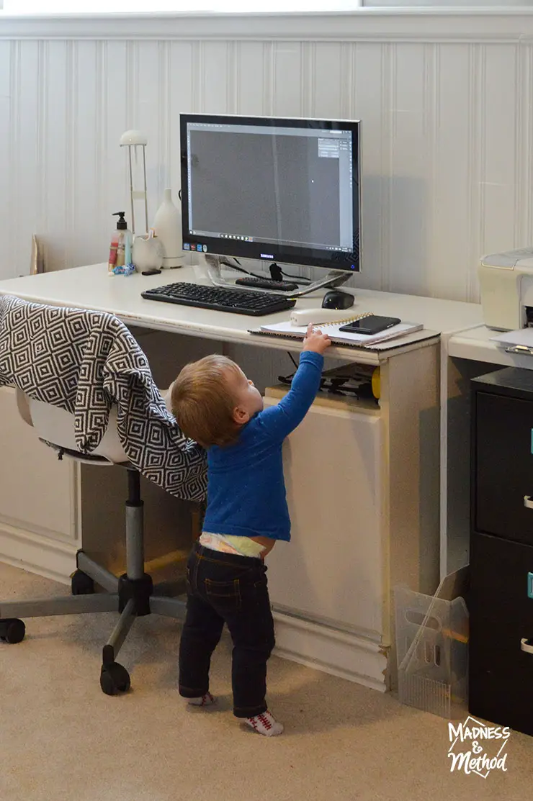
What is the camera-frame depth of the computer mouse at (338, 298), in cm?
269.7
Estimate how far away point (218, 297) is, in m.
2.770
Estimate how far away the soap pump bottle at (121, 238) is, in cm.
323.4
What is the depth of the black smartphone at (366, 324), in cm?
240.8
